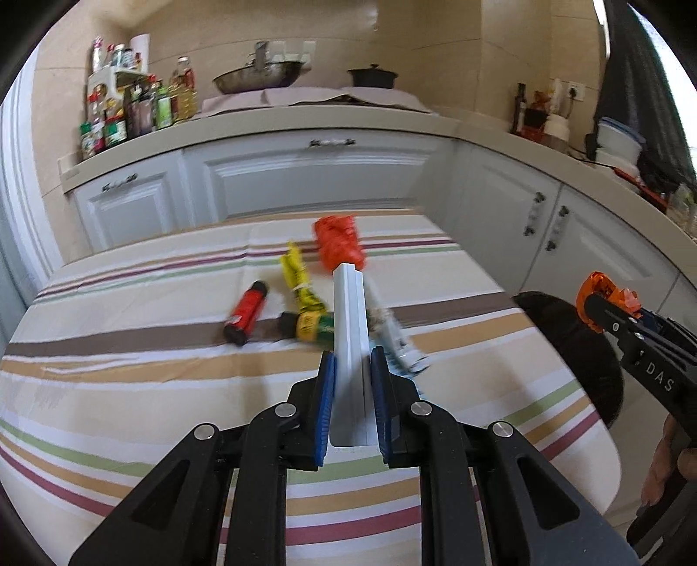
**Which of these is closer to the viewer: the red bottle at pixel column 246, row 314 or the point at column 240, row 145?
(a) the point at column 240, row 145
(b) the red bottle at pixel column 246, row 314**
b

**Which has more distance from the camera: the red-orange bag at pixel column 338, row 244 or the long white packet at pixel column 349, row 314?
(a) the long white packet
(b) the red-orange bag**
b

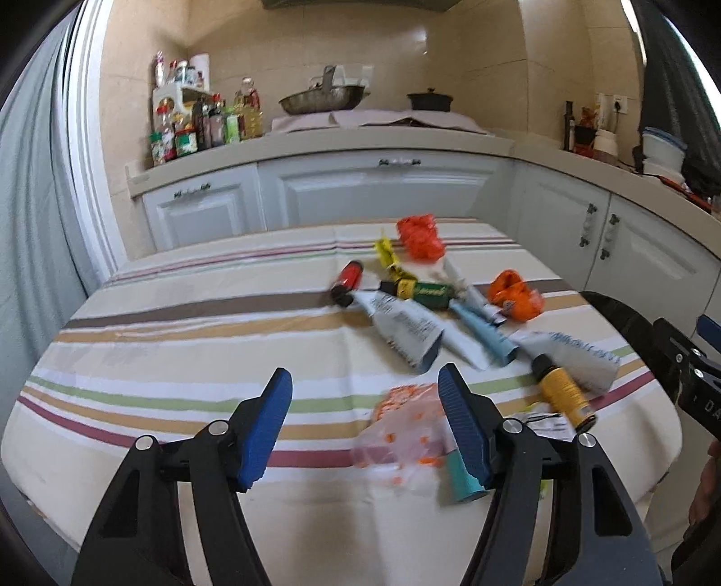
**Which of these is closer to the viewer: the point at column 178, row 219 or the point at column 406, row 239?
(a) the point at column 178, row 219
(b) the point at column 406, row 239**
b

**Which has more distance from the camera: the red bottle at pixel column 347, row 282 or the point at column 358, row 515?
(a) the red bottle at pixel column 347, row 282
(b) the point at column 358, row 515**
a

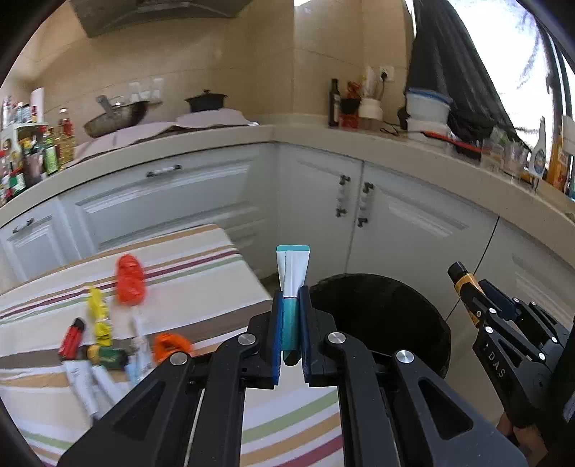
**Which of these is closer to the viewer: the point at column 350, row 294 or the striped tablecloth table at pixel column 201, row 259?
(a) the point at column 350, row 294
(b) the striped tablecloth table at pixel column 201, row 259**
b

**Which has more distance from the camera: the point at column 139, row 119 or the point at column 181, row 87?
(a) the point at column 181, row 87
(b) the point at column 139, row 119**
a

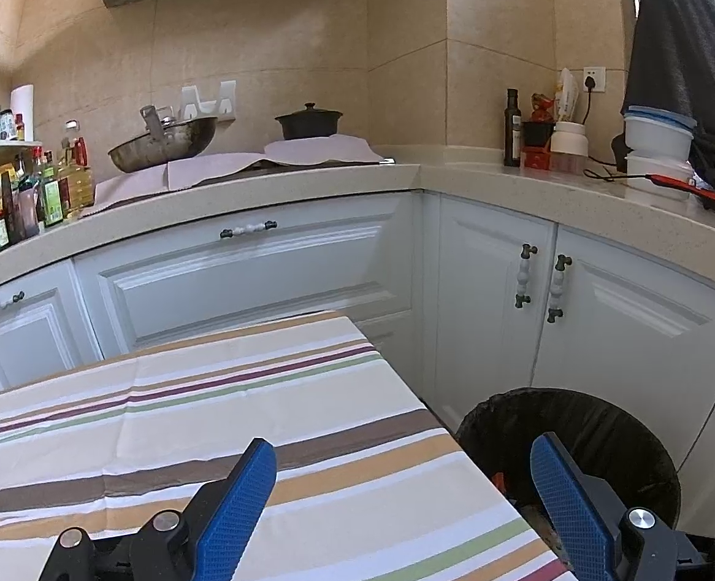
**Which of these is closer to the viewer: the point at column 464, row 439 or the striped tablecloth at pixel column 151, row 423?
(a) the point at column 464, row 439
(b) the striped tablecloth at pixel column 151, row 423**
b

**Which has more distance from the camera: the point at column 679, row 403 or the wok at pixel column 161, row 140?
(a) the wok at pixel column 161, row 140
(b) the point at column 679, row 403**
a

